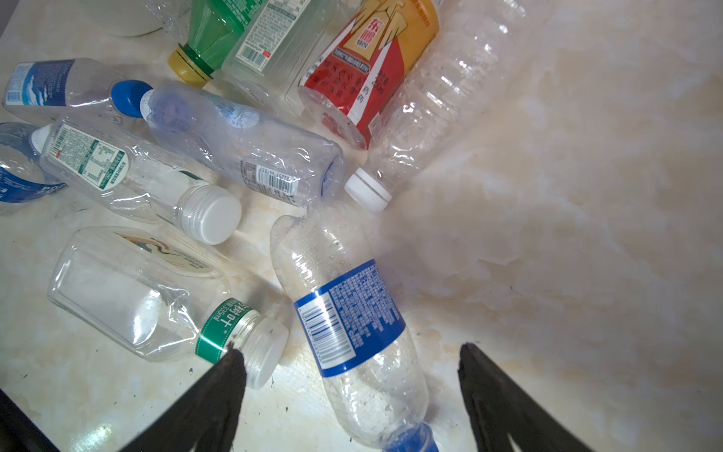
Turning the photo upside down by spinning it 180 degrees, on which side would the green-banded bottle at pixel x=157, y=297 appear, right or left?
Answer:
Right.
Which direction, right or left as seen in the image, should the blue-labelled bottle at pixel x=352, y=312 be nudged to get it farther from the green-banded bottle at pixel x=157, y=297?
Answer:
Right.
